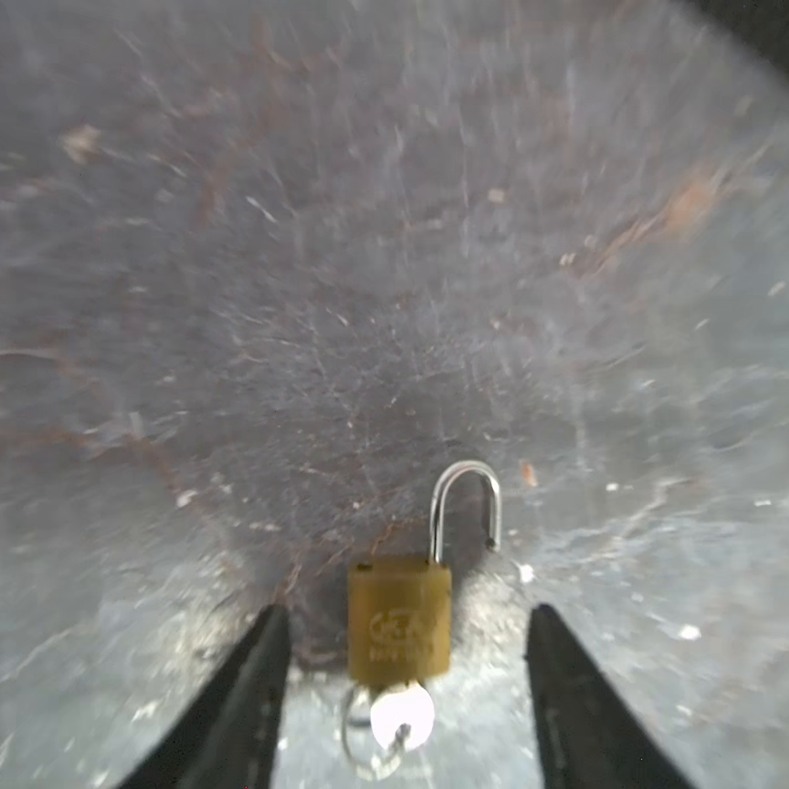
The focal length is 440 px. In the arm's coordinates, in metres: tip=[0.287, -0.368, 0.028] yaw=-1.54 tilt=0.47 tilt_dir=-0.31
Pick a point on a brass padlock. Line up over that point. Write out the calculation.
Brass padlock: pixel (399, 619)
Where the gripper would land: (395, 620)
Error right in the image ≈ 0.001 m
Error up in the image ≈ 0.000 m
Image right, in the arm's axes = (cos(yaw), sin(yaw)) = (cos(-1.54), sin(-1.54)) = (0.031, -1.000)
Image up, in the arm's axes = (-sin(yaw), cos(yaw)) = (1.000, 0.031)
Move = error right · image right + error up · image up = 0.001 · (0.031, -1.000) + 0.000 · (1.000, 0.031) = (0.000, -0.001) m
Target = tip + move = (0.287, -0.368) + (0.000, -0.001) = (0.287, -0.369) m
Length of the move = √(0.000² + (-0.001)²) = 0.001 m
Already lined up (within 0.02 m)? 0.001 < 0.02, so yes
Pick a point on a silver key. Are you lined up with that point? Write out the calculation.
Silver key: pixel (402, 717)
Where the gripper would land: (395, 620)
Error right in the image ≈ 0.003 m
Error up in the image ≈ -0.028 m
Image right, in the arm's axes = (cos(yaw), sin(yaw)) = (cos(-1.54), sin(-1.54)) = (0.031, -1.000)
Image up, in the arm's axes = (-sin(yaw), cos(yaw)) = (1.000, 0.031)
Move = error right · image right + error up · image up = 0.003 · (0.031, -1.000) + (-0.028) · (1.000, 0.031) = (-0.028, -0.004) m
Target = tip + move = (0.287, -0.368) + (-0.028, -0.004) = (0.259, -0.372) m
Length of the move = √((-0.028)² + (-0.004)²) = 0.028 m
Lined up (within 0.02 m)? 0.028 ≥ 0.02, so no
